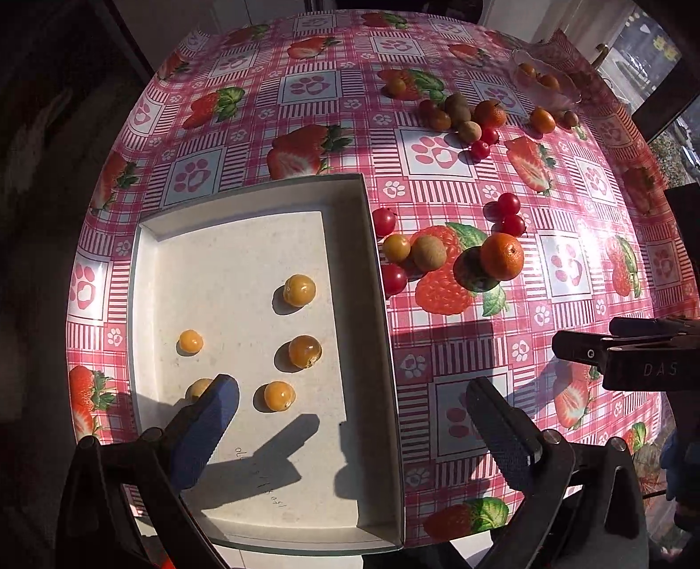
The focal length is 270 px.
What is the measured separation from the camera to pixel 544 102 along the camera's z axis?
25.4 cm

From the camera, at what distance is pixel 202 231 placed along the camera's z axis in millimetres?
224

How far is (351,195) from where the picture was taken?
8.53 inches

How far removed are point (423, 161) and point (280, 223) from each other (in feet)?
0.481

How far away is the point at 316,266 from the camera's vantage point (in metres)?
0.213

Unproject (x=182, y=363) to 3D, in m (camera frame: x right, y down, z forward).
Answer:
(-0.143, 0.065, 0.195)

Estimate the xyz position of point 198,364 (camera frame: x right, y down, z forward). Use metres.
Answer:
(-0.125, 0.065, 0.195)

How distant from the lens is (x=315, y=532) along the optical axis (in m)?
0.153

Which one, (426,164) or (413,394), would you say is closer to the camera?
(413,394)

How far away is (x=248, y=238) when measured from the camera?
8.69 inches

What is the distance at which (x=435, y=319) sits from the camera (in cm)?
20.5

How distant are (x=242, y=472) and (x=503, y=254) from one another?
0.272 meters

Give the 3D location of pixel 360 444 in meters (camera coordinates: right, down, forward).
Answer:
(0.008, 0.120, 0.180)

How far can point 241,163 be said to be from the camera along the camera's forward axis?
24.4cm

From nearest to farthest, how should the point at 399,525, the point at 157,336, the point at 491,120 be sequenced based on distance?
the point at 399,525, the point at 157,336, the point at 491,120

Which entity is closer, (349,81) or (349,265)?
(349,265)

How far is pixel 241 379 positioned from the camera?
0.192 m

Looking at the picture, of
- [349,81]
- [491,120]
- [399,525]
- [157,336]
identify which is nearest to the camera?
[399,525]

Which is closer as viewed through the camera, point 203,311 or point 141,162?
point 203,311

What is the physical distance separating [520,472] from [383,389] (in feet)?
0.457

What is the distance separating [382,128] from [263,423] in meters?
0.294

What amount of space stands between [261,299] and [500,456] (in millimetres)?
189

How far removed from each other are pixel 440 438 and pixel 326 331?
0.125m
